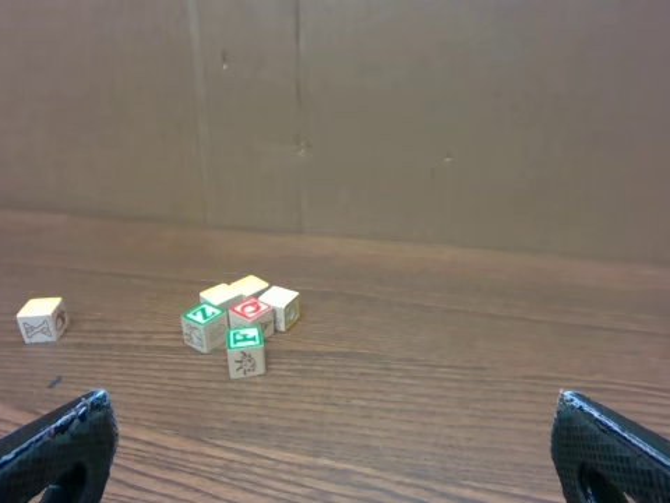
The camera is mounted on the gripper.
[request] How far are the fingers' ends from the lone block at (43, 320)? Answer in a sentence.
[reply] The separation between the fingertips and the lone block at (43, 320) measures 41.6 centimetres.
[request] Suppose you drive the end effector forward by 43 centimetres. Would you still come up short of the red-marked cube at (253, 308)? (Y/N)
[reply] N
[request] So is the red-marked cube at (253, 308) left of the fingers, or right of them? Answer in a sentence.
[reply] The red-marked cube at (253, 308) lies to the gripper's left.
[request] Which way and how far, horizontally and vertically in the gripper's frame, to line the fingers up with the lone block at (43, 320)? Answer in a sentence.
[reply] The sideways and vertical offset from the gripper's axis to the lone block at (43, 320) is 26.6 centimetres to the left and 16.0 centimetres down.
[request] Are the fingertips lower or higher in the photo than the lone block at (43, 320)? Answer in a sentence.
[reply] In the photo, the fingertips appear lower than the lone block at (43, 320).
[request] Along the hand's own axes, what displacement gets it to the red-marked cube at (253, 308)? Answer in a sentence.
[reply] Using the gripper's own axes, the move from the fingertips to the red-marked cube at (253, 308) is 7.4 centimetres to the left, 15.4 centimetres down and 28.9 centimetres forward.
